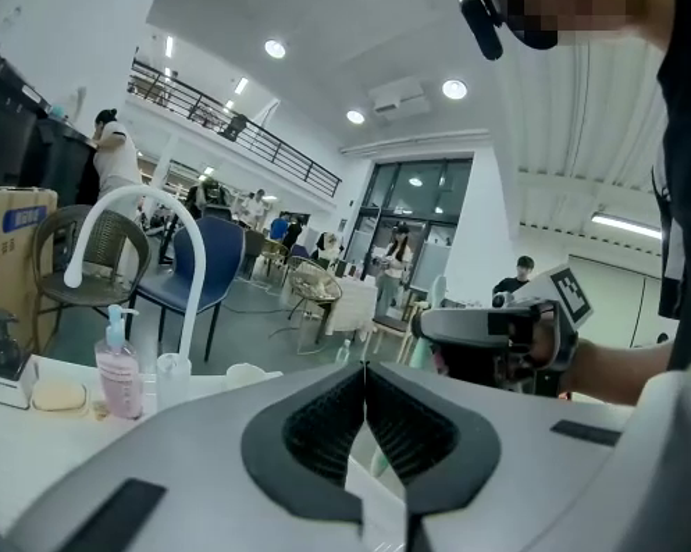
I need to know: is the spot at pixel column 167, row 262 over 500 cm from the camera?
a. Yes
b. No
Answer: b.
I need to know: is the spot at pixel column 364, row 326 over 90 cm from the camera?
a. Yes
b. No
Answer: a.
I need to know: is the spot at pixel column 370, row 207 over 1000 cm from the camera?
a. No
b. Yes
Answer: a.
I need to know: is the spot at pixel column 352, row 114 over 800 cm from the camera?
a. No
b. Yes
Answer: a.
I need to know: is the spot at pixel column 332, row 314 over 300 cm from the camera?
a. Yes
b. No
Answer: b.
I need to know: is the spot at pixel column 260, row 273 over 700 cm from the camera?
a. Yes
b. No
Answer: b.
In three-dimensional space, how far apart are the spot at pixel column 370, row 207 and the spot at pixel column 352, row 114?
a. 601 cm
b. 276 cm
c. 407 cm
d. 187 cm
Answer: b.
